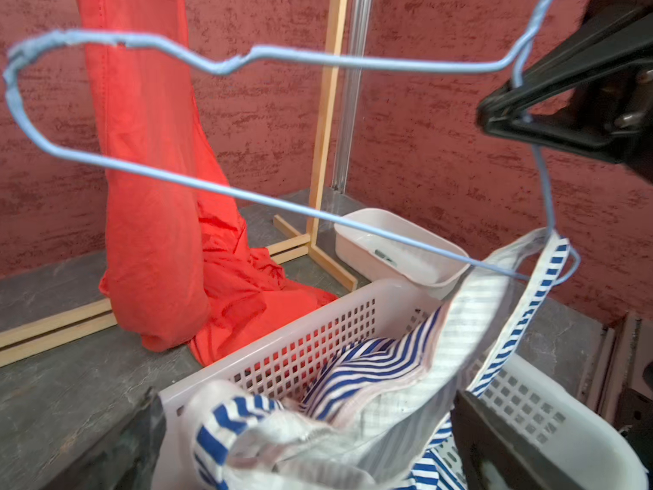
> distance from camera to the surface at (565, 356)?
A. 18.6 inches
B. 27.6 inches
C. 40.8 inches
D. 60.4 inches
A
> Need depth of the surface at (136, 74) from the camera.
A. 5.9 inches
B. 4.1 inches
A
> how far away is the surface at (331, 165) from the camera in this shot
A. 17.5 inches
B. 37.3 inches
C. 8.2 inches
B
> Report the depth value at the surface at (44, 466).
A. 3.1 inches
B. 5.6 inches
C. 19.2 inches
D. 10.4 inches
D
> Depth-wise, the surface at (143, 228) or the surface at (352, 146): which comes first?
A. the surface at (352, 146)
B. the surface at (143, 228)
B
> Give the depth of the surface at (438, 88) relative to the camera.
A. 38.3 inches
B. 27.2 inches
B
